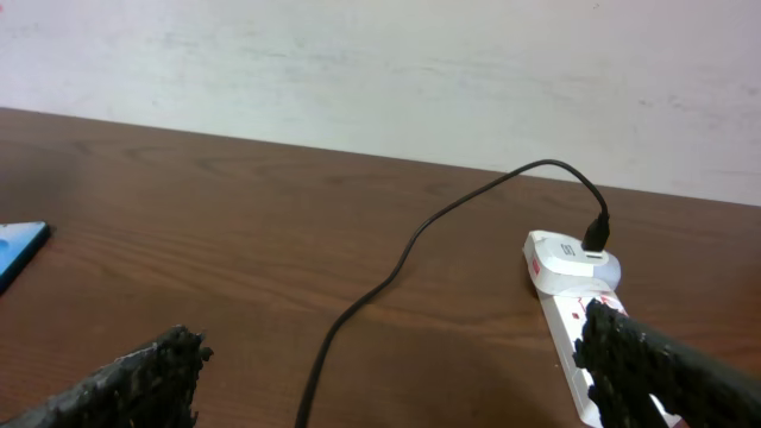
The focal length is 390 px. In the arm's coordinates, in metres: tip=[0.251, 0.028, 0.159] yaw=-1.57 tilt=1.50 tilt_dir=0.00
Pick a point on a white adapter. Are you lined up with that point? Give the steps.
White adapter: pixel (574, 274)
Spot straight below the gripper: below the image
Error right in the image ≈ 0.171 m
Error up in the image ≈ 0.188 m
Image right, in the arm's axes = (cos(yaw), sin(yaw)) = (cos(-1.57), sin(-1.57)) = (0.001, -1.000)
Image up, in the arm's axes = (-sin(yaw), cos(yaw)) = (1.000, 0.001)
Move = error right * image right + error up * image up = 0.171 * (0.001, -1.000) + 0.188 * (1.000, 0.001) = (0.188, -0.171) m
New position = tip + move = (0.251, 0.028) + (0.188, -0.171) = (0.439, -0.143) m
Distance to move = sqrt(0.188^2 + (-0.171)^2) = 0.254 m
Lined up (within 0.02 m)? 0.254 >= 0.02, so no
